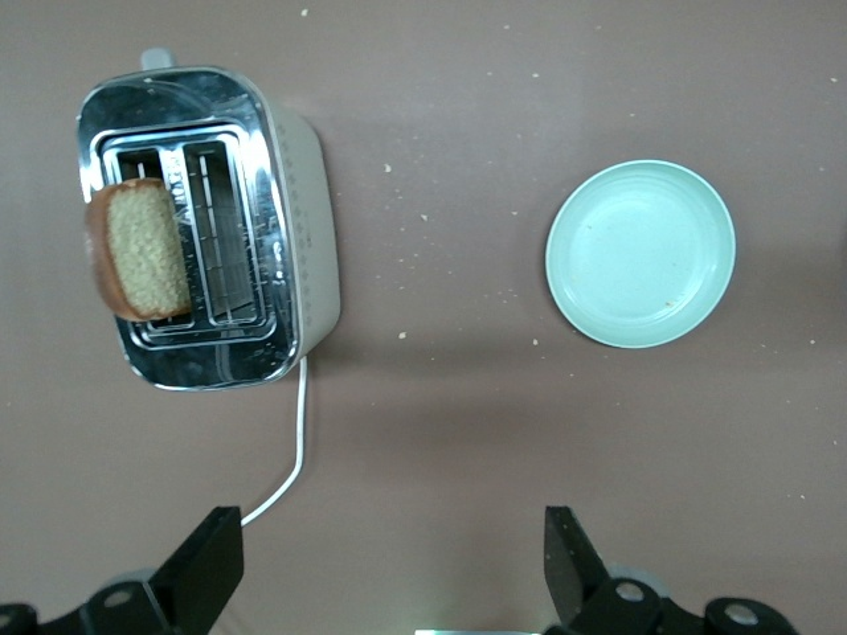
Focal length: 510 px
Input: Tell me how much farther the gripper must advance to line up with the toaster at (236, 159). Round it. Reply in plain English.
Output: The forward offset of the toaster at (236, 159) from the gripper's fingertips along the gripper's axis is 0.23 m.
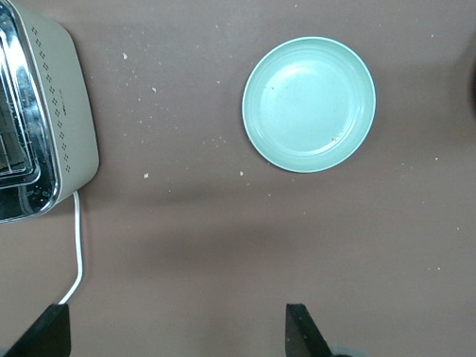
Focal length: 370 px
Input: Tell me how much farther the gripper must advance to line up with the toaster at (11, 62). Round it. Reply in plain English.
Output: The forward offset of the toaster at (11, 62) from the gripper's fingertips along the gripper's axis is 0.23 m.
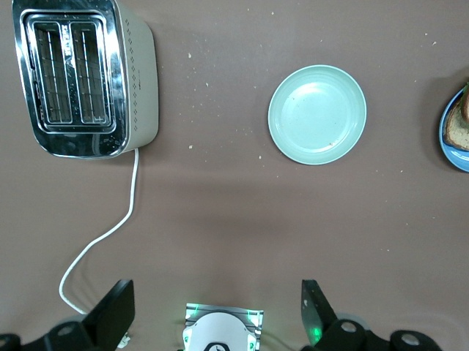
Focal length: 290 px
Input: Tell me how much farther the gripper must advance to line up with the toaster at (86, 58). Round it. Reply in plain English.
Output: The forward offset of the toaster at (86, 58) from the gripper's fingertips along the gripper's axis is 0.27 m.
